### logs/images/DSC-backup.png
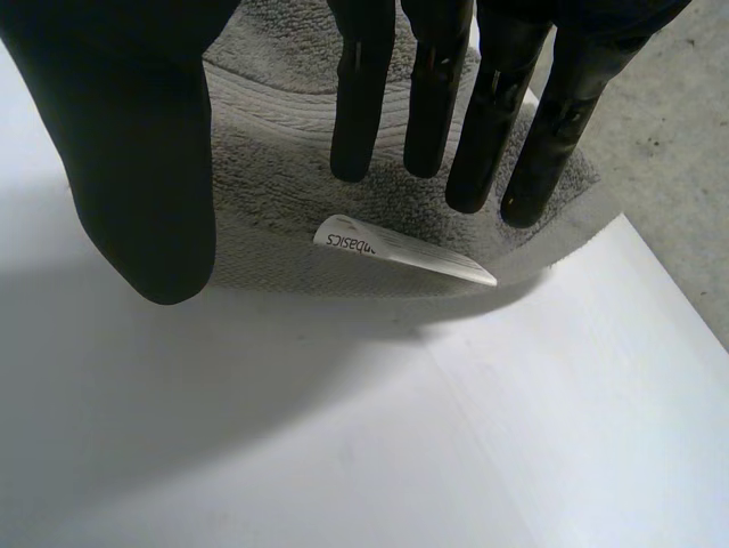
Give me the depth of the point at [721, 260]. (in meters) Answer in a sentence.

The camera is separated from the point at [721, 260] by 0.537 m.

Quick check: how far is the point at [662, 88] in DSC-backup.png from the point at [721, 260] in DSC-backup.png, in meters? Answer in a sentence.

Between the point at [662, 88] in DSC-backup.png and the point at [721, 260] in DSC-backup.png, the distance is 0.224 m.

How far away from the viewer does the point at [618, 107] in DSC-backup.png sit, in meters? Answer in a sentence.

The point at [618, 107] in DSC-backup.png has a depth from the camera of 0.587 m.

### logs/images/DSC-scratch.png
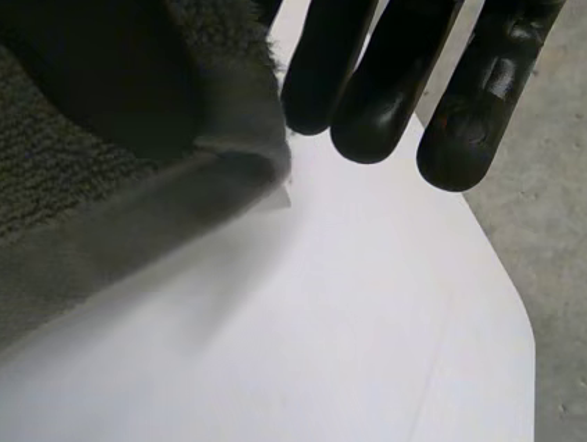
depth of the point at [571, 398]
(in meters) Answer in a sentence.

Along the camera's viewing axis, the point at [571, 398] is 0.575 m out.

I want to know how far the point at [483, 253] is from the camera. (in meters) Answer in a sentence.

Judging by eye, the point at [483, 253] is 0.508 m from the camera.

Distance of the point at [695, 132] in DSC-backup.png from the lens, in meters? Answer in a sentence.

The range from the camera to the point at [695, 132] in DSC-backup.png is 0.538 m.

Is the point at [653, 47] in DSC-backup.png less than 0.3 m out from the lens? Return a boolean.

false

